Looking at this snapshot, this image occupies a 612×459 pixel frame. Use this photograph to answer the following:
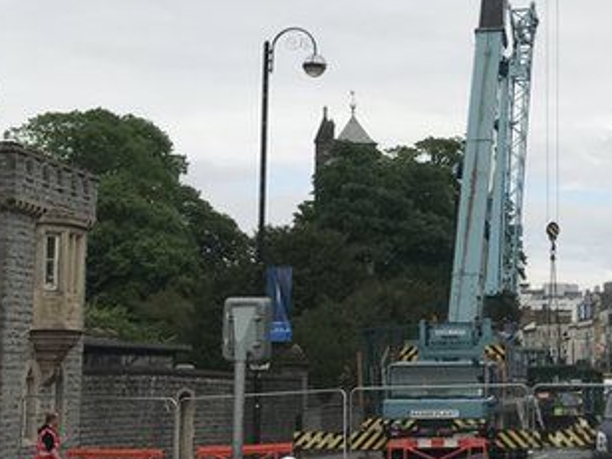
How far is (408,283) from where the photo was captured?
69685 mm

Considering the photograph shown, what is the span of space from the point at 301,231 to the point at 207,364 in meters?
12.5

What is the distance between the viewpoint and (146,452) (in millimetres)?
29896

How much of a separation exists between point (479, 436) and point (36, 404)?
372 inches

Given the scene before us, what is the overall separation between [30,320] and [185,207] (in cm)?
4437

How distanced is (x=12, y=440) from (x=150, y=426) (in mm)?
7876

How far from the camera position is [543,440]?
125 ft

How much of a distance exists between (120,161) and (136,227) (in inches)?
163

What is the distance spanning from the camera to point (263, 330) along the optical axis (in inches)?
540

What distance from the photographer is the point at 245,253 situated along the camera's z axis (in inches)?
3074

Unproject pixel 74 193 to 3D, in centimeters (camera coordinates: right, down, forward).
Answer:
(-508, -84, 3411)

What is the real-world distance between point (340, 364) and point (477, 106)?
2165cm

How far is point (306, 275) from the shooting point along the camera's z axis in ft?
223

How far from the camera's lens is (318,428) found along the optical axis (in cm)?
4923

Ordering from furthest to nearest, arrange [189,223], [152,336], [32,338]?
[189,223]
[152,336]
[32,338]

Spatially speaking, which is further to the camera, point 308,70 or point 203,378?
point 203,378

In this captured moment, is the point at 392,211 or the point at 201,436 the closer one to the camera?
the point at 201,436

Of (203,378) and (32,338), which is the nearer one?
(32,338)

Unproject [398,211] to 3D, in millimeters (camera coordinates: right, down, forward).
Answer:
(4974, -949, 79468)

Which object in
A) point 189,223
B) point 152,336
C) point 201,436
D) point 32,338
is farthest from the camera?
point 189,223

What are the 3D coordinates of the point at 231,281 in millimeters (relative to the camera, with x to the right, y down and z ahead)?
(-3020, 2125, 63404)

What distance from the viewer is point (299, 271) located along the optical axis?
68.0 metres

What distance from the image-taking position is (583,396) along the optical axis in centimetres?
5008
